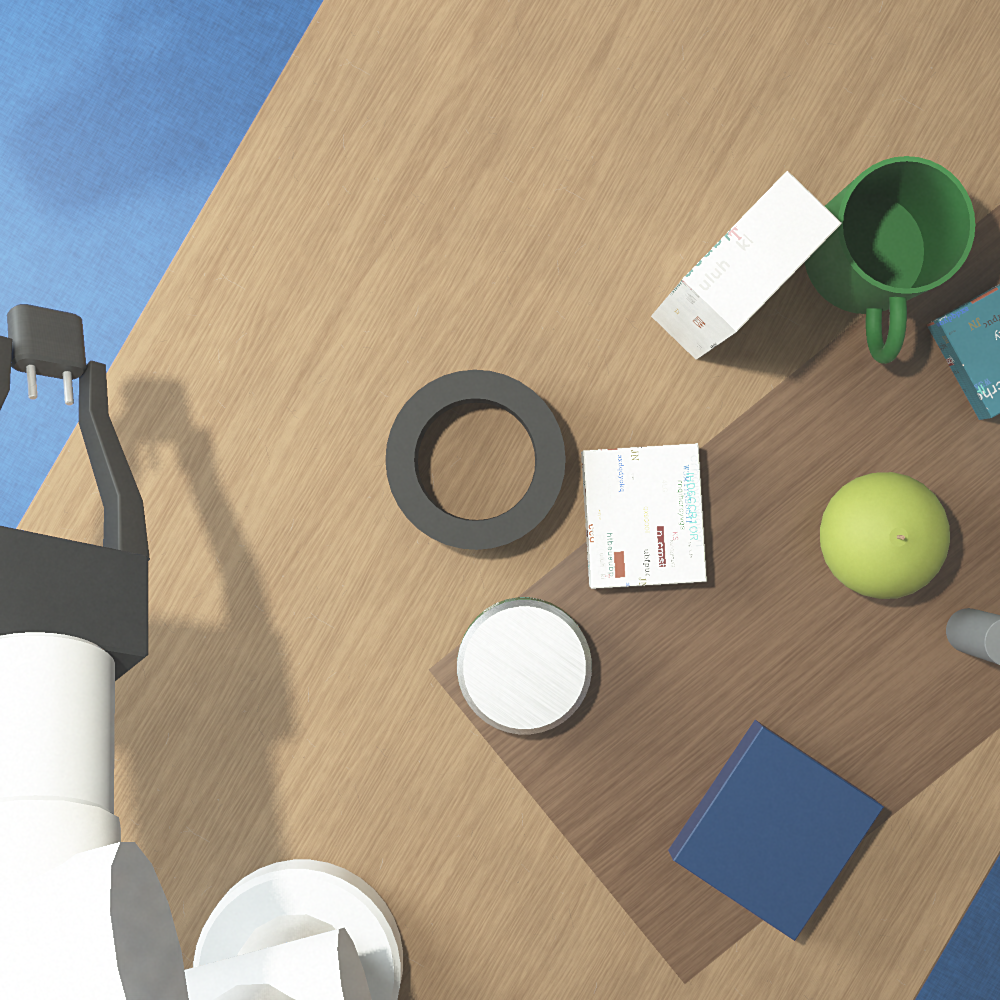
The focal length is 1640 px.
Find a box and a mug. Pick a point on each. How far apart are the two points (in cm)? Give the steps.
Box: at (746, 267), depth ~ 87.9 cm
Mug: at (892, 244), depth ~ 105.9 cm
Difference in the image plane ~ 12.8 cm
Depth difference = 105.9 - 87.9 = 18.0 cm
Straight-line distance = sqrt(difference in the image plane**2 + depth difference**2) = sqrt(12.8**2 + 18.0**2) = 22.1 cm
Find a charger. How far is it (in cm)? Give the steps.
Location: (47, 346)
Edges: (12, 357), (84, 351)
Size in pixels = sqrt((84 - 12)**2 + (357 - 351)**2) = 72 px
Real size ~ 3.7 cm
Depth = focal length * real size / size in pixels = 1640 * 3.7 / 72 = 84.3 cm
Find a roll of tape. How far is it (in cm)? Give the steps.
Location: (449, 398)
Edges: (412, 396), (538, 523)
Size in pixels = sqrt((538 - 412)**2 + (523 - 396)**2) = 179 px
Real size ~ 11.1 cm
Depth = focal length * real size / size in pixels = 1640 * 11.1 / 179 = 101.7 cm
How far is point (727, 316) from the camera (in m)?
0.88
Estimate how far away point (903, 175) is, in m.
0.99
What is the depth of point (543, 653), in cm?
102.9
